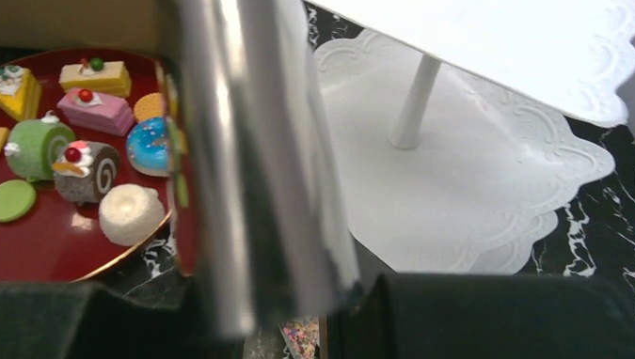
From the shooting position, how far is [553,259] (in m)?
0.385

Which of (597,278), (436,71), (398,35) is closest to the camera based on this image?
(398,35)

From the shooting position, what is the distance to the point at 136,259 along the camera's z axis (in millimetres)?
367

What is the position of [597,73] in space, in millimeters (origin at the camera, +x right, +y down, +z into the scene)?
(107, -41, 155)

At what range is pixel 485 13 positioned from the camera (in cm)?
17.0

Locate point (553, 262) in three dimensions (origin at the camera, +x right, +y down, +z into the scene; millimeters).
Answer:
(220, 78, 384)

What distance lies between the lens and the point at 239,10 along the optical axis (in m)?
0.075

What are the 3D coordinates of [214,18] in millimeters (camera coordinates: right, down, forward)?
(-19, -30, 74)

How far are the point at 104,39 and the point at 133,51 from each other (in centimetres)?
3.2

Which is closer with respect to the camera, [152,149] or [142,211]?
[142,211]

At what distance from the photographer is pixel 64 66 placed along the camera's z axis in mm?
478

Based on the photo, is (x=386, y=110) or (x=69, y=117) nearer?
(x=386, y=110)

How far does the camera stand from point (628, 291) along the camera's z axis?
0.372 m

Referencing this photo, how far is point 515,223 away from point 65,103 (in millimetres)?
427

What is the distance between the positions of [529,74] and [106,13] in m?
0.443

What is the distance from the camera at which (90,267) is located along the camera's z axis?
0.358 m

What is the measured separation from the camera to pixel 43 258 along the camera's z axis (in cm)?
36.1

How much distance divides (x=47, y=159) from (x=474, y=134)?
379 millimetres

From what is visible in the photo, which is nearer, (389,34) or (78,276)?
(389,34)

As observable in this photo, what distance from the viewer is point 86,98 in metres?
0.405

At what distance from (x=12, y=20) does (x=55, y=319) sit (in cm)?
56.9

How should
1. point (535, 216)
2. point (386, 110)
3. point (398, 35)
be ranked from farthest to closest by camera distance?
point (386, 110) > point (535, 216) > point (398, 35)

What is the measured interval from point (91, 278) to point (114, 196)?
2.86 inches
